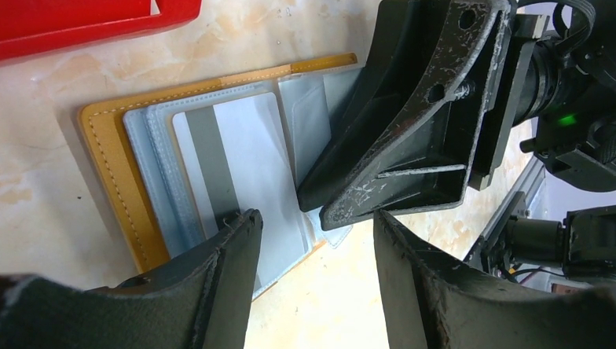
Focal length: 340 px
Question: camera-to-point at <353, 39> minus camera-to-point at <13, 177>?
A. 11.9 cm
B. 20.6 cm
Answer: A. 11.9 cm

Question: Say the depth of the point at <240, 335>.
A. 11.3 cm
B. 5.5 cm
C. 2.7 cm
Answer: A. 11.3 cm

Question: Let me know whether the whitish credit card seen at <240, 163> is farther from the camera than 22 cm.
A. Yes
B. No
Answer: B. No

